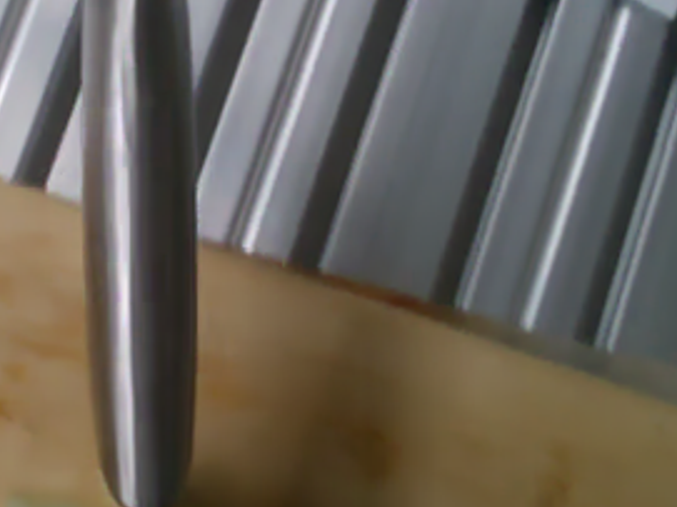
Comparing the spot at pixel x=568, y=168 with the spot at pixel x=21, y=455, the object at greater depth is the spot at pixel x=568, y=168.
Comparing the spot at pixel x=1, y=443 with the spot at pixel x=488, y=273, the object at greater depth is the spot at pixel x=488, y=273.
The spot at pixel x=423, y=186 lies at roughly 32.2 centimeters from the camera.
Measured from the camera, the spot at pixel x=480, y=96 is 32.8 centimeters away.
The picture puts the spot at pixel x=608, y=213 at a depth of 32.9 centimeters.
